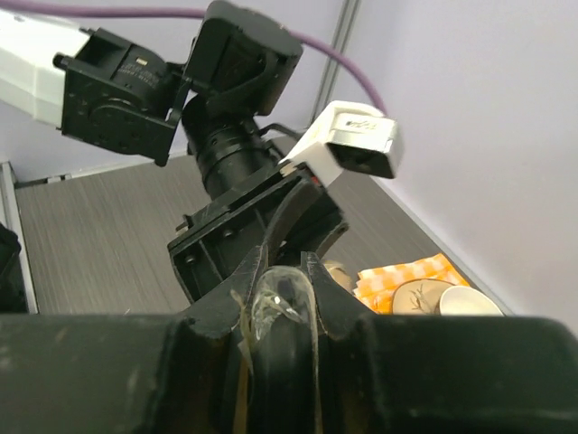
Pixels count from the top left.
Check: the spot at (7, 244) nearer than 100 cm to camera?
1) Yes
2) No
1)
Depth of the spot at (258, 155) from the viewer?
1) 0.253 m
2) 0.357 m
1)
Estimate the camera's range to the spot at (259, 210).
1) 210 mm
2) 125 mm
1)
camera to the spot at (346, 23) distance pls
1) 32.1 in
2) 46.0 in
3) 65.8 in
1)
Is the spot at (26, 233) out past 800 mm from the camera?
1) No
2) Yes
1)
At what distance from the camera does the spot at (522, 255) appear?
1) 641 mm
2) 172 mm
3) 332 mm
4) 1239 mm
1)
